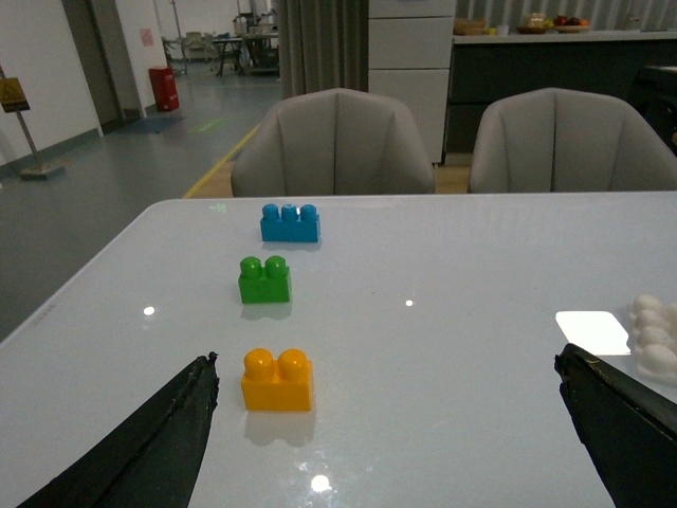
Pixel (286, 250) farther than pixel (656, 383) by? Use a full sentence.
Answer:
Compared with pixel (656, 383), pixel (286, 250) is farther from the lens by 29.8 centimeters.
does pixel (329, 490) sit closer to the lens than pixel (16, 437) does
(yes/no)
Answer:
Yes.
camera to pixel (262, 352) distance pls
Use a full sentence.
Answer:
Pixel (262, 352) has a depth from the camera of 39.1 centimeters.
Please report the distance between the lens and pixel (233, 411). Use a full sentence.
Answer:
The distance from the camera to pixel (233, 411) is 40.5 centimeters.
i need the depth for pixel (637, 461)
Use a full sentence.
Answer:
The range from the camera to pixel (637, 461) is 7.7 centimeters.
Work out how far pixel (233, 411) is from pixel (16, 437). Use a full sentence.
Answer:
The distance of pixel (233, 411) from pixel (16, 437) is about 20.4 centimeters.
